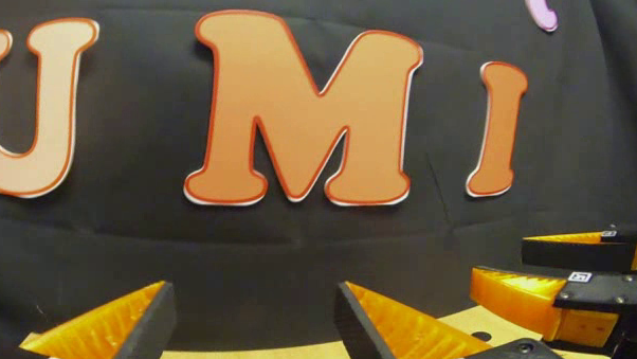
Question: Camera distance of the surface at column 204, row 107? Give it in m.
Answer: 0.443

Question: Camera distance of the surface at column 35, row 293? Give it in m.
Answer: 0.418

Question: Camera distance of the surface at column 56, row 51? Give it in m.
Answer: 0.357

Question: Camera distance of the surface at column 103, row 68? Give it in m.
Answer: 0.388

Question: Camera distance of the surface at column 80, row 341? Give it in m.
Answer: 0.078

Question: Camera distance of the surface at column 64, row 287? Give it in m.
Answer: 0.434

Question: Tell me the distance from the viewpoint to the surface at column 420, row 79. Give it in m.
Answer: 0.540

